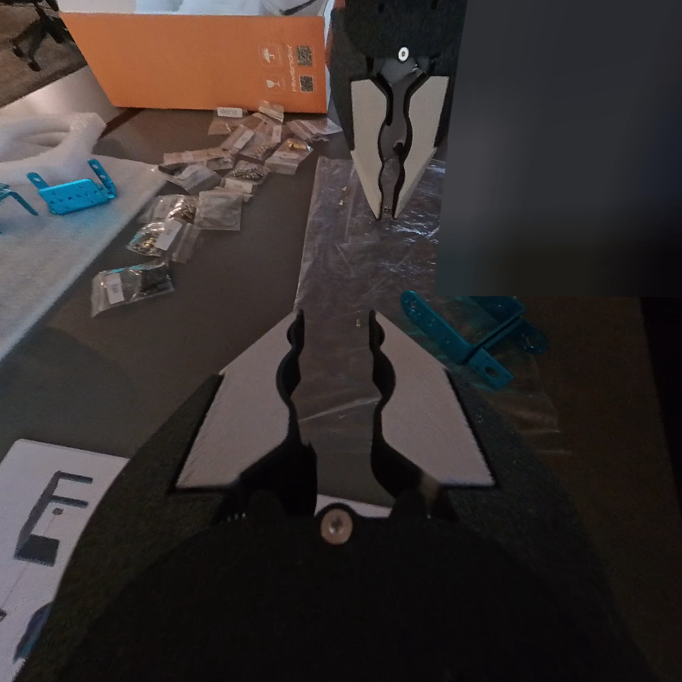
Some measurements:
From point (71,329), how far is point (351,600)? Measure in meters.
approximately 0.268 meters

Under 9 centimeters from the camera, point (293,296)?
no

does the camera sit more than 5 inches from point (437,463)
no

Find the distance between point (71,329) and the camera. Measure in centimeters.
approximately 21.3 centimeters

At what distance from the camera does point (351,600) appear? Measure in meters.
approximately 0.043 meters

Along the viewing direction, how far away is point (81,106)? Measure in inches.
approximately 15.1 inches

